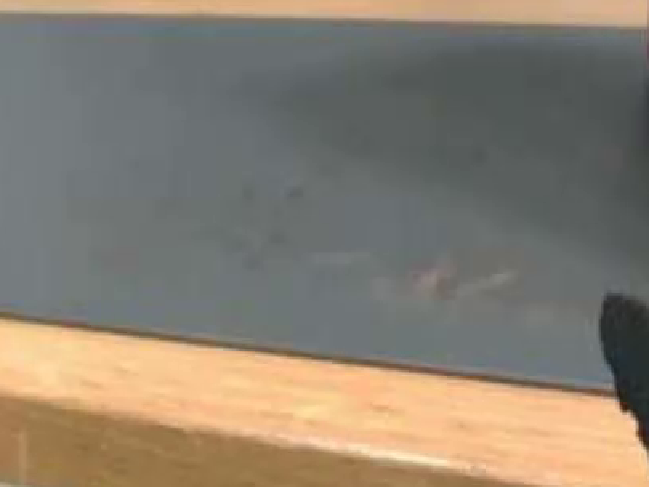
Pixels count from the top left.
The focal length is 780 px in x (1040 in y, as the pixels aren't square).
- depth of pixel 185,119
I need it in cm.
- 37.7 cm
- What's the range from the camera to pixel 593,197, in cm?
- 30.4 cm
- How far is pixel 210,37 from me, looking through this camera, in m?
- 0.524 m
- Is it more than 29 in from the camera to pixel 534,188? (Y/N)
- N
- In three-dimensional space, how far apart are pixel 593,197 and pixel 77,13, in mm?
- 435 mm
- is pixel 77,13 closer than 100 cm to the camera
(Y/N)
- Y
